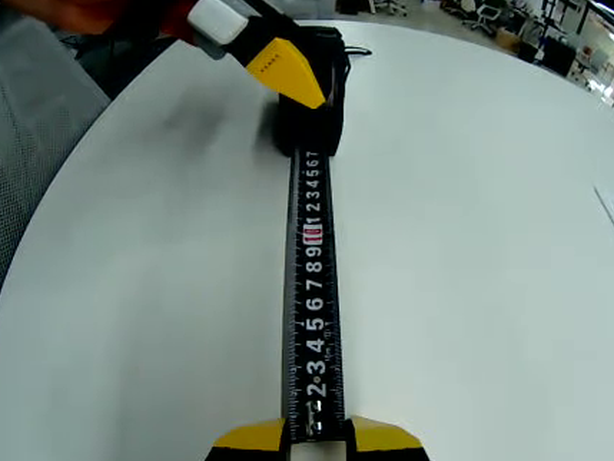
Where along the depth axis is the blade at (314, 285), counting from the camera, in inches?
5.3 in
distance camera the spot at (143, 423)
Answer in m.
0.114 m
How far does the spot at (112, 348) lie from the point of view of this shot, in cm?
13.7 cm
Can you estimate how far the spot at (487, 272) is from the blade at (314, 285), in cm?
11.3 cm
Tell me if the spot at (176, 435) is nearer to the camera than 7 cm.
no
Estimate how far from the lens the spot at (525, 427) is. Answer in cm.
10.6 cm
